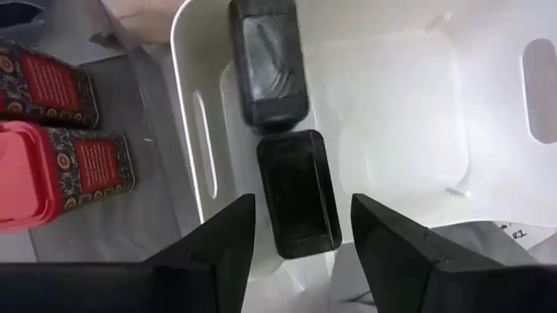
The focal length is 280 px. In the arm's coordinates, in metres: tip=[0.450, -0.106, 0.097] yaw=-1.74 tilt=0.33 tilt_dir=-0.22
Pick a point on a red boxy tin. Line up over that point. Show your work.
Red boxy tin: pixel (64, 165)
Going straight down, the gripper lands at: (305, 206)
Gap right in the picture ~ -0.116 m
Gap up in the picture ~ 0.017 m
Picture right, in the arm's axes = (cos(yaw), sin(yaw)) = (cos(-1.74), sin(-1.74)) = (-0.168, -0.986)
Picture up, in the arm's axes = (-sin(yaw), cos(yaw)) = (0.986, -0.168)
Move = gap right * picture right + gap up * picture up = -0.116 * (-0.168, -0.986) + 0.017 * (0.986, -0.168) = (0.036, 0.112) m
Target = tip + move = (0.450, -0.106) + (0.036, 0.112) = (0.486, 0.006) m
Length of the move = sqrt(0.036**2 + 0.112**2) = 0.118 m
Lined up to begin with (within 0.02 m)? 0.118 >= 0.02, so no
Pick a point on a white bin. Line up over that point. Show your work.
White bin: pixel (422, 114)
Going straight down, the gripper lands at: (305, 206)
Gap right in the picture ~ 0.097 m
Gap up in the picture ~ 0.050 m
Picture right, in the arm's axes = (cos(yaw), sin(yaw)) = (cos(-1.74), sin(-1.74)) = (-0.168, -0.986)
Picture up, in the arm's axes = (-sin(yaw), cos(yaw)) = (0.986, -0.168)
Move = gap right * picture right + gap up * picture up = 0.097 * (-0.168, -0.986) + 0.050 * (0.986, -0.168) = (0.033, -0.104) m
Target = tip + move = (0.450, -0.106) + (0.033, -0.104) = (0.483, -0.210) m
Length of the move = sqrt(0.033**2 + (-0.104)**2) = 0.109 m
Lined up to begin with (within 0.02 m)? 0.109 >= 0.02, so no
